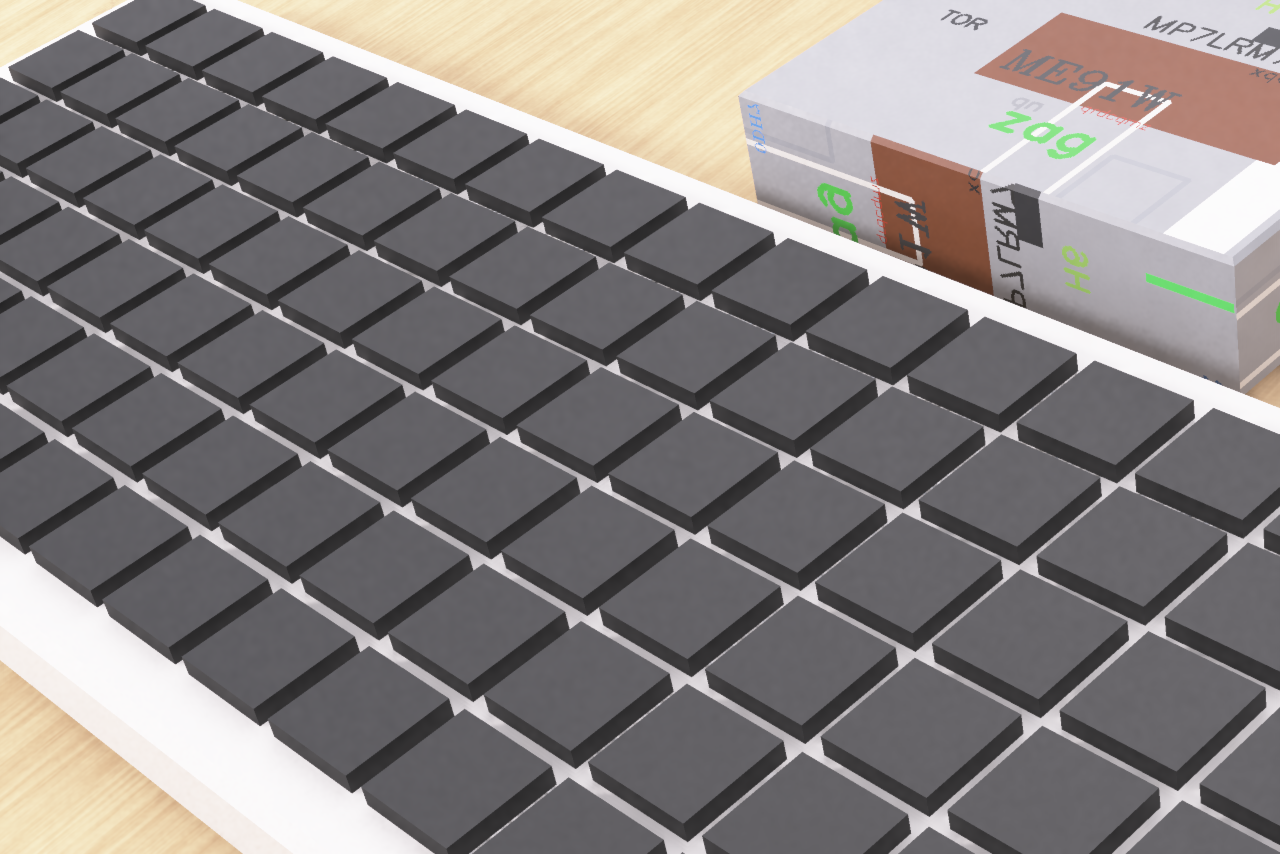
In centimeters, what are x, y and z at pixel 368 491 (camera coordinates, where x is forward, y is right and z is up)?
(33.6, -3.7, -0.9)

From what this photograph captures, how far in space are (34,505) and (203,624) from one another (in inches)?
1.67

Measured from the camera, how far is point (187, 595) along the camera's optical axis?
32.0cm

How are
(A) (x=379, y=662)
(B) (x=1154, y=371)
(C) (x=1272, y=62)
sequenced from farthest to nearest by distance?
(C) (x=1272, y=62)
(B) (x=1154, y=371)
(A) (x=379, y=662)

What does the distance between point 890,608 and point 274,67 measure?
0.194 metres

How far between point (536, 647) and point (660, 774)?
31mm

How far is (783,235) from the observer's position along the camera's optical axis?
0.368 metres

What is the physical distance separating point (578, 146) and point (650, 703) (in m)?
0.137

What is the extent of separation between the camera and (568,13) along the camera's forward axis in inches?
18.58

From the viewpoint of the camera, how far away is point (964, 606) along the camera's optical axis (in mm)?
294

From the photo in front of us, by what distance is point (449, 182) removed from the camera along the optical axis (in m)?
0.396

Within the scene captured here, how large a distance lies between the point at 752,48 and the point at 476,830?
0.209m

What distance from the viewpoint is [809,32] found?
0.448 meters

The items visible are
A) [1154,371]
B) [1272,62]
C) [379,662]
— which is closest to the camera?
[379,662]

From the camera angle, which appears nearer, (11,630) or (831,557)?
(831,557)

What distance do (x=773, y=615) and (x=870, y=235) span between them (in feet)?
0.335

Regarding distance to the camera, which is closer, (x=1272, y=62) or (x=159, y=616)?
(x=159, y=616)

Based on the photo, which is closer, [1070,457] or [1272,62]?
[1070,457]

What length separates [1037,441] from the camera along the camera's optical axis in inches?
12.43

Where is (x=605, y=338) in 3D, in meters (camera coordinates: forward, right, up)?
(0.350, -0.005, 0.013)

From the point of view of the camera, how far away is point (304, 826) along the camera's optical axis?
28.6cm

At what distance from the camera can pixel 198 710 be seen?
306 millimetres

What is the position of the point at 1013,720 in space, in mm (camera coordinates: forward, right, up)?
(274, 42, -33)
